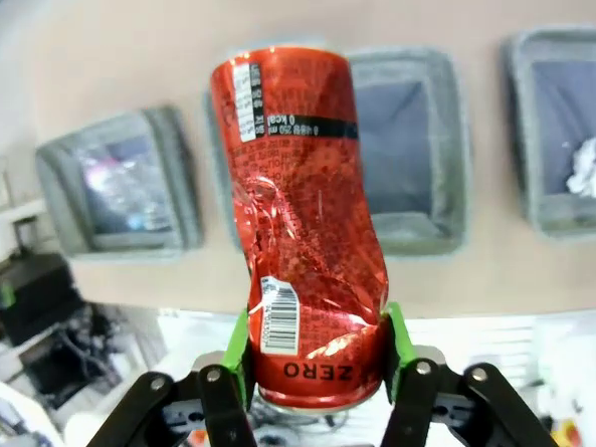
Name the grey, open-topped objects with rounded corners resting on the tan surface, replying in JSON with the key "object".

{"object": "bins"}

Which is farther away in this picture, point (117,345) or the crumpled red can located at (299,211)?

point (117,345)

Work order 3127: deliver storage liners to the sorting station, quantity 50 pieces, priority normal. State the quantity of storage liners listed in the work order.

The work order lists 50 pieces of storage liners.

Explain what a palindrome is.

A palindrome is a word or phrase that reads the same forwards and backwards, such as "level".

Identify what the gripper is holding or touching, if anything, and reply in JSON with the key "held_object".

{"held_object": "crumpled red drink can"}

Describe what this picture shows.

A robotic gripper holds up a crumpled red can above a tan surface with several grey bins on it, with a cluttered area nearby.

